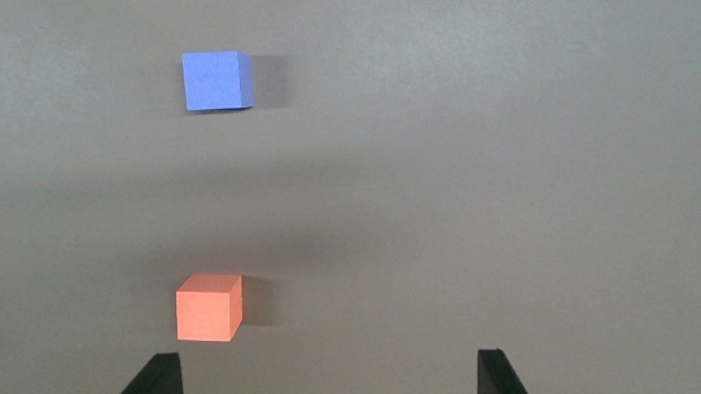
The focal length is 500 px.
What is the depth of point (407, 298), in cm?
62.9
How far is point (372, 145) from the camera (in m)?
0.596
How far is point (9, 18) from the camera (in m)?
0.576
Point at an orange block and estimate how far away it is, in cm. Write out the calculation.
Location: (209, 298)
Endpoints: (209, 275), (209, 340)
Apparent span = 340 - 275 = 65 px
Physical span ≈ 7.7 cm
Depth = focal length · physical span / apparent span = 500 · 7.7 / 65 = 59.2 cm
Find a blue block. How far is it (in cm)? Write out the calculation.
Location: (218, 77)
Endpoints: (185, 82), (252, 78)
Apparent span = √((252 - 185)² + (82 - 78)²) = 67 px
Physical span ≈ 7.2 cm
Depth = focal length · physical span / apparent span = 500 · 7.2 / 67 = 53.7 cm
